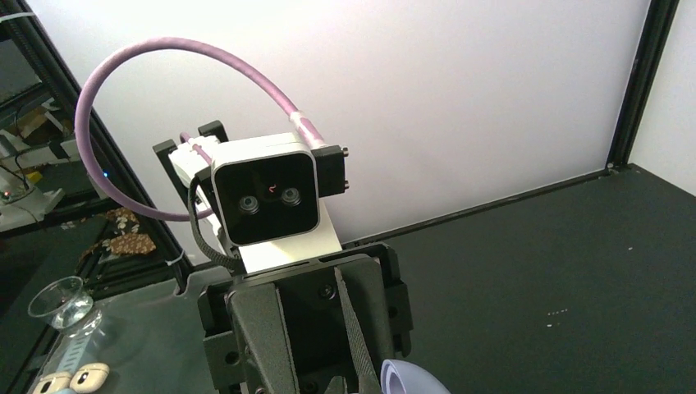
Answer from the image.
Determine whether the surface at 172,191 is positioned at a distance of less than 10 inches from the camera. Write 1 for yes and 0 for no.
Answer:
0
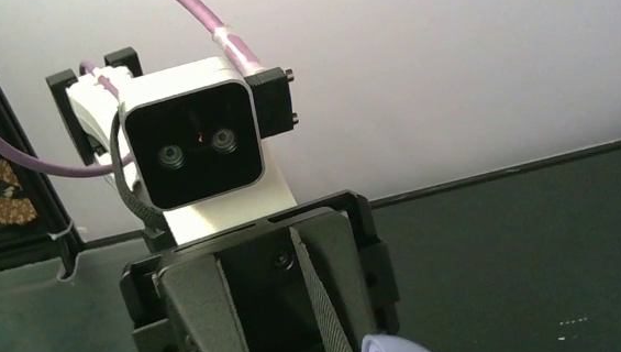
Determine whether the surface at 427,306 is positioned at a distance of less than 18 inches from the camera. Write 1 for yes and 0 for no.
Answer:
0
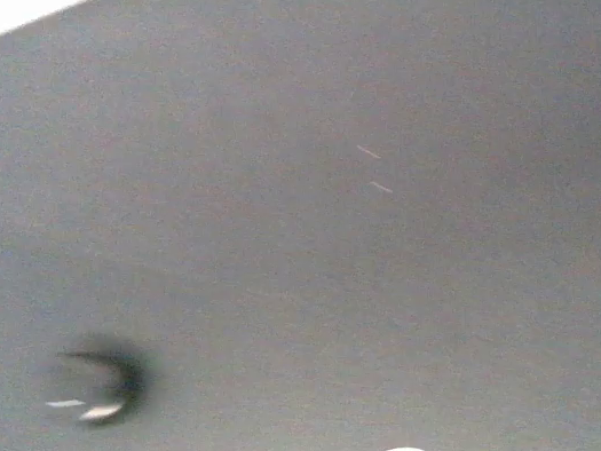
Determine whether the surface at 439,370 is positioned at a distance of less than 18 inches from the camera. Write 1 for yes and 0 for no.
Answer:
1
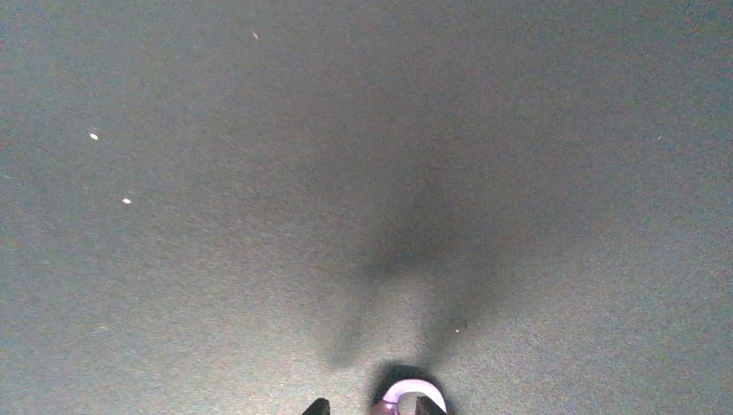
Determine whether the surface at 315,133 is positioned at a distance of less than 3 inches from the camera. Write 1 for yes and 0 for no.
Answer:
0
